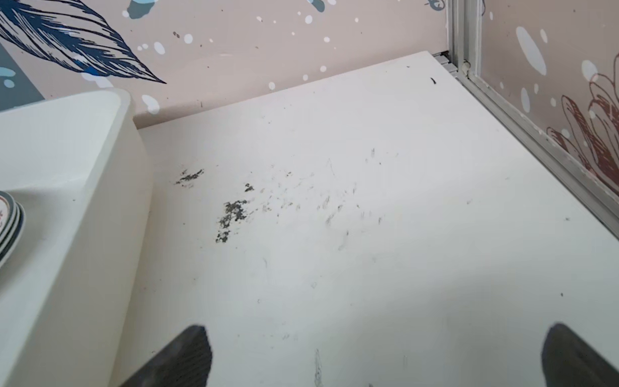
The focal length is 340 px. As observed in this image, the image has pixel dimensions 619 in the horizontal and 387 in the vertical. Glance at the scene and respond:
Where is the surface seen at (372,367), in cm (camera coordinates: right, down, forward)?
(3.9, 9.5, 21.0)

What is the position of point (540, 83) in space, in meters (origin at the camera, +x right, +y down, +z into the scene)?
(0.259, -0.114, 0.328)

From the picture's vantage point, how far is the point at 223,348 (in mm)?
248

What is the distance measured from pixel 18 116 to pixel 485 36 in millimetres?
547

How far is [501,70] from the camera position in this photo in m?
0.403

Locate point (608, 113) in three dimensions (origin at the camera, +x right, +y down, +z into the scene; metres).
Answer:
(0.263, -0.064, 0.248)

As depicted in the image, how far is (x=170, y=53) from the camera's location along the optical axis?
18.72 inches

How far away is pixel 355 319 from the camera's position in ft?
0.761

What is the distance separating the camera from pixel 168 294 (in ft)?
0.953

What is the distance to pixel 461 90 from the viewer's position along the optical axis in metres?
0.376

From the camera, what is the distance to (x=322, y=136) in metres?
0.385

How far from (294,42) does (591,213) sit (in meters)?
0.403

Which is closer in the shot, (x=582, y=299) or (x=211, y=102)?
(x=582, y=299)

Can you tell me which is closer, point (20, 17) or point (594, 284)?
point (594, 284)

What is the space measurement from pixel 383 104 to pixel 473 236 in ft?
0.678

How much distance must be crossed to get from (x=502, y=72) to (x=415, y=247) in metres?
0.298

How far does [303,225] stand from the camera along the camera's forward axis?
0.988ft

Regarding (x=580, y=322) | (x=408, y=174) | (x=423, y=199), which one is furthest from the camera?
(x=408, y=174)

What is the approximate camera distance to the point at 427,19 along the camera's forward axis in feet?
1.500

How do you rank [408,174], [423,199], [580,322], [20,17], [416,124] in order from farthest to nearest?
[20,17], [416,124], [408,174], [423,199], [580,322]

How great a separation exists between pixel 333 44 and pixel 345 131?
0.167m

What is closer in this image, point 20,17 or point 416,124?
point 416,124

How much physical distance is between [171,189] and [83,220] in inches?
6.34
